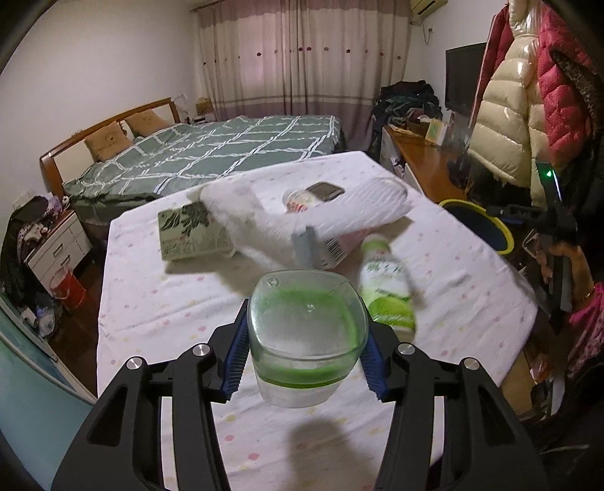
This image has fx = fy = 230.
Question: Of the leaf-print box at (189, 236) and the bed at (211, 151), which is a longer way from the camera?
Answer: The bed

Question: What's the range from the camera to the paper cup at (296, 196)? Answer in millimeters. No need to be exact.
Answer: 355 mm

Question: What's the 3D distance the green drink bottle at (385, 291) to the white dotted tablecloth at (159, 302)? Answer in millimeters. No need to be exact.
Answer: 266 mm

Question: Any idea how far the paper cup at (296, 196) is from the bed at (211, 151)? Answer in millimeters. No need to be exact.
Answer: 1268 mm

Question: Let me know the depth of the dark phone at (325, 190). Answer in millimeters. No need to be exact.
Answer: 398 mm

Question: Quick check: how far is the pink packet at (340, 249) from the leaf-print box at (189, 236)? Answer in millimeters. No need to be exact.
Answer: 198 mm

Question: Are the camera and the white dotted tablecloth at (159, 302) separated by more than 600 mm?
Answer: No

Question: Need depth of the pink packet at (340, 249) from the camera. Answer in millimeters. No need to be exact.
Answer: 263 mm

